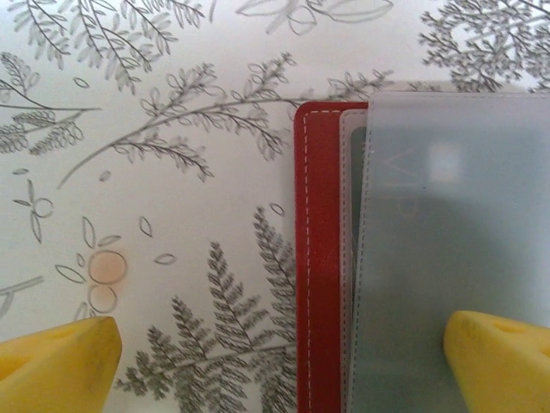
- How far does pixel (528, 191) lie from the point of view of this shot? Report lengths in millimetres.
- around 95 millimetres
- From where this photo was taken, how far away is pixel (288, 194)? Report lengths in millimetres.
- around 105 millimetres
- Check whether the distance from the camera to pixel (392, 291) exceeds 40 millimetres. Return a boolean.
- true
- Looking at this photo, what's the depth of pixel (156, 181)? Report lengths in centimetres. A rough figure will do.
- around 11 centimetres
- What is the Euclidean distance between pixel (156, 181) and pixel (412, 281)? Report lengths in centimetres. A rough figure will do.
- around 8 centimetres
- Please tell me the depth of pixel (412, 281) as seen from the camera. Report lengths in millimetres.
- around 94 millimetres
